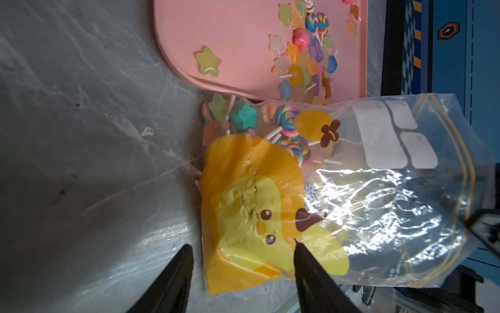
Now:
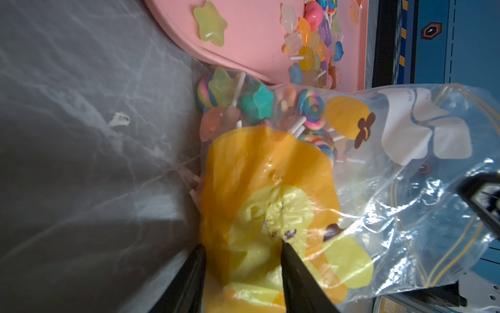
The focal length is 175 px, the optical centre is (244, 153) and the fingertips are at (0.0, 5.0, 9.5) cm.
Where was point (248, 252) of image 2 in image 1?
[231, 223]
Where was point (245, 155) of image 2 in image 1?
[230, 154]
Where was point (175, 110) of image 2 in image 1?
[183, 124]
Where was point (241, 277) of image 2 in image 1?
[227, 242]
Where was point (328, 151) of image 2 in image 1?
[298, 152]
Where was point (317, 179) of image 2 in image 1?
[283, 171]
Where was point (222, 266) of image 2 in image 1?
[214, 233]
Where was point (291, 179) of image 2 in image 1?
[263, 171]
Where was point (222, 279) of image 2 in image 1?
[215, 243]
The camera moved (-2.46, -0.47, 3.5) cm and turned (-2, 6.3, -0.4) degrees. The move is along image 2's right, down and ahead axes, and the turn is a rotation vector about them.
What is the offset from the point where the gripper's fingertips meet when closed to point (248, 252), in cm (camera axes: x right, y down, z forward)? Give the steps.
In image 1: (231, 223)
Lens distortion: small
Without the rotation = (231, 223) rotated by (2, -6.3, 0.4) degrees = (211, 217)
Disparity in x = 211 - 248 = -37 px
Pixels from centre = 211 - 244 = -33 px
Depth = (focal length × move right - pixels from centre × move ahead) / disparity = (175 × (-2.46) - (-33) × 3.5) / (-37) = (-430.5 - (-115.5)) / (-37) = -315 / (-37) = 8.5 cm
Right of the camera ≈ 0.2 cm
Down from the camera ≈ 4.5 cm
From the fingertips = (right, down, depth) - fingertips = (0.2, 4.5, 8.5) - (0.0, 5.0, 9.5) = (0.2, -0.5, -1.0) cm
Between the fingers? yes
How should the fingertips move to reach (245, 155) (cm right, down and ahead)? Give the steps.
In image 1: (230, 154)
Lens distortion: small
Without the rotation = (230, 154) rotated by (2, -6.3, 0.4) degrees = (210, 148)
Disparity in x = 210 - 245 = -35 px
Pixels from centre = 210 - 244 = -34 px
Depth = (focal length × move right - pixels from centre × move ahead) / disparity = (175 × (-2.46) - (-34) × 3.5) / (-35) = (-430.5 - (-119)) / (-35) = -311.5 / (-35) = 8.9 cm
Right of the camera = (x - centre x) × depth / focal length = (245 - 244) × 8.9 / 175 = 0.1 cm
Down from the camera = (y - centre y) × depth / focal length = (155 - 153) × 8.9 / 175 = 0.1 cm
From the fingertips = (right, down, depth) - fingertips = (0.1, 0.1, 8.9) - (0.0, 5.0, 9.5) = (0.1, -4.9, -0.6) cm
Between the fingers? no
